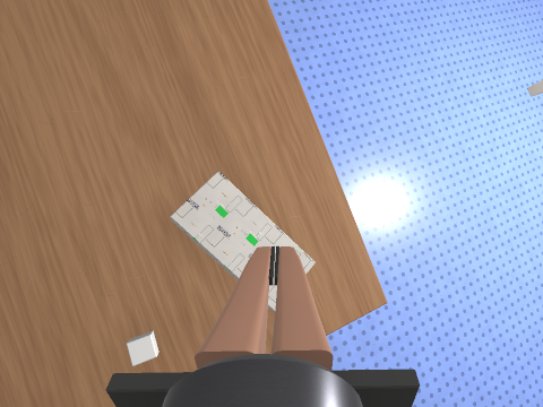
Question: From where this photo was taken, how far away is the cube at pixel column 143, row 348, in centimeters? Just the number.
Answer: 41.1

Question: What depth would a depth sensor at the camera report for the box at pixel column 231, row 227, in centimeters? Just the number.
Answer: 43.1

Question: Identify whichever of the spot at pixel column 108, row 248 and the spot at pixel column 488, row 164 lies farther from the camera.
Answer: spot at pixel column 488, row 164

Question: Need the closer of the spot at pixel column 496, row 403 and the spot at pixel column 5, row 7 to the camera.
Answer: spot at pixel column 5, row 7

